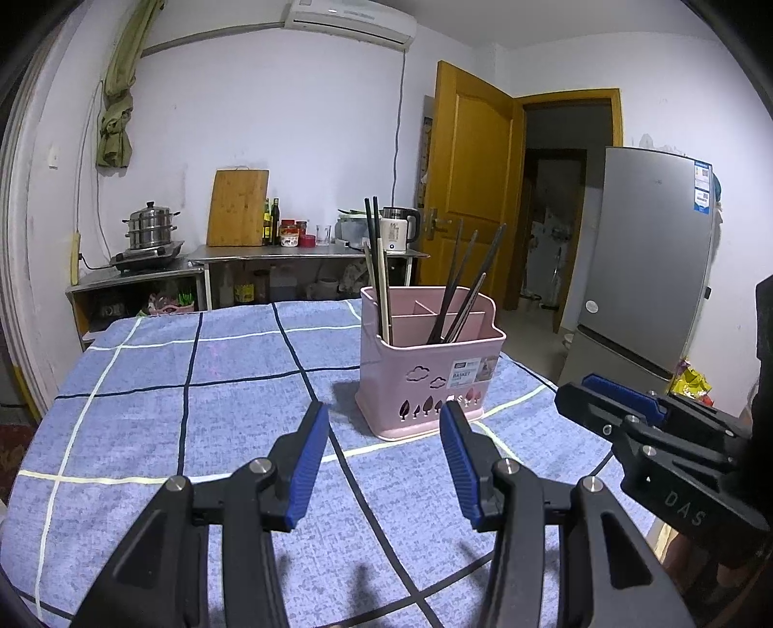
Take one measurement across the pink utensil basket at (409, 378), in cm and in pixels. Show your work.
Physical size ≈ 15.2 cm
Opposite edges: (426, 432), (434, 287)
Size in pixels = √((434 − 426)² + (432 − 287)²) = 145 px
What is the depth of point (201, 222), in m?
1.22
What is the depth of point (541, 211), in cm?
279.2
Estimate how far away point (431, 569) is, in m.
0.14
